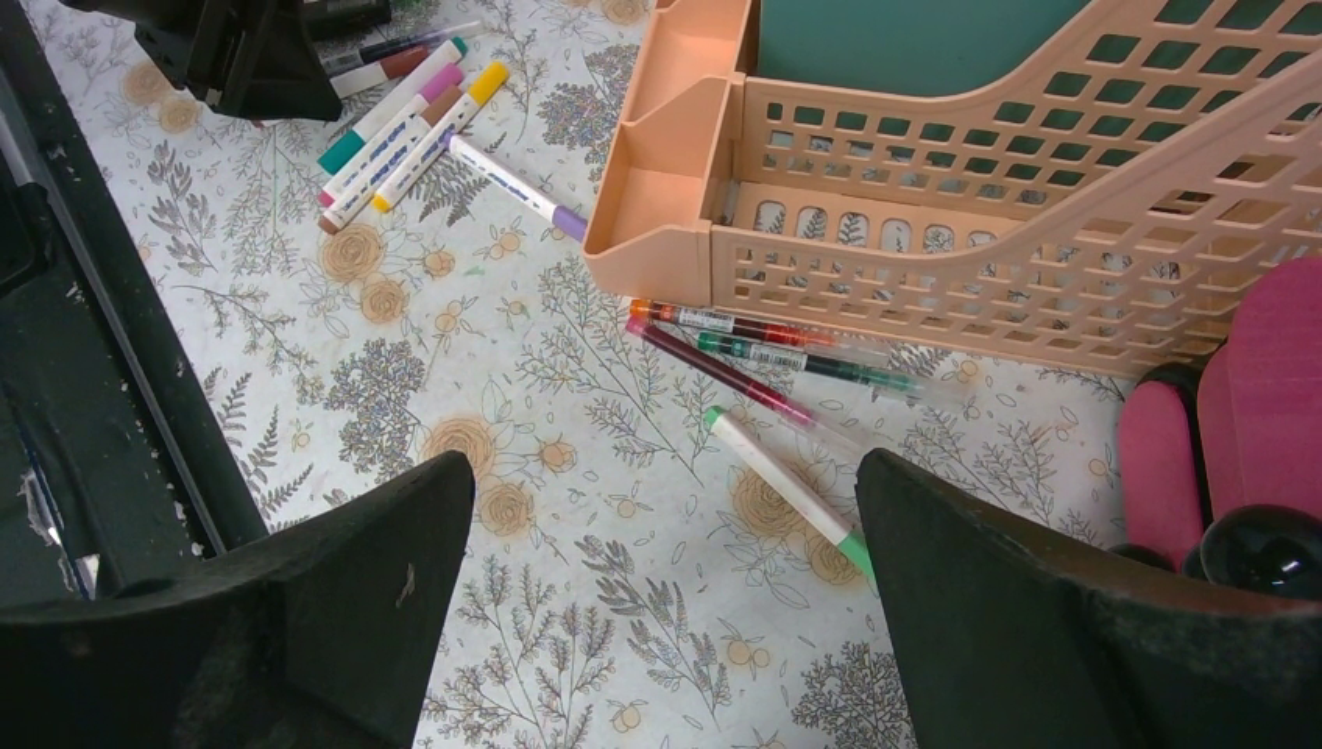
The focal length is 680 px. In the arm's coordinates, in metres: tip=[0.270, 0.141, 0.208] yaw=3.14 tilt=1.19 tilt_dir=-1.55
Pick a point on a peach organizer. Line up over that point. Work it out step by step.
Peach organizer: at (1043, 219)
Where the gripper would land: (701, 543)
Error right in the picture ≈ 0.129 m
Error up in the picture ≈ 0.098 m
Picture right, in the arm's axes = (cos(yaw), sin(yaw)) = (cos(3.14), sin(3.14)) = (-1.000, 0.002)
Picture up, in the arm's axes = (-sin(yaw), cos(yaw)) = (-0.002, -1.000)
Move = error right × picture right + error up × picture up = 0.129 × (-1.000, 0.002) + 0.098 × (-0.002, -1.000) = (-0.129, -0.098) m
New position = tip + move = (0.270, 0.141) + (-0.129, -0.098) = (0.141, 0.043) m
Distance to move = √((-0.129)² + (-0.098)²) = 0.162 m
Already lined up (within 0.02 m)? 0.162 ≥ 0.02, so no
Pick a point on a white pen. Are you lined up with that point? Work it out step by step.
White pen: at (434, 144)
Where the gripper would land: (701, 543)
Error right in the picture ≈ -0.159 m
Error up in the picture ≈ 0.241 m
Picture right, in the arm's axes = (cos(yaw), sin(yaw)) = (cos(3.14), sin(3.14)) = (-1.000, 0.002)
Picture up, in the arm's axes = (-sin(yaw), cos(yaw)) = (-0.002, -1.000)
Move = error right × picture right + error up × picture up = -0.159 × (-1.000, 0.002) + 0.241 × (-0.002, -1.000) = (0.159, -0.241) m
New position = tip + move = (0.270, 0.141) + (0.159, -0.241) = (0.429, -0.100) m
Distance to move = √(0.159² + (-0.241)²) = 0.289 m
Lined up (within 0.02 m)? 0.289 ≥ 0.02, so no
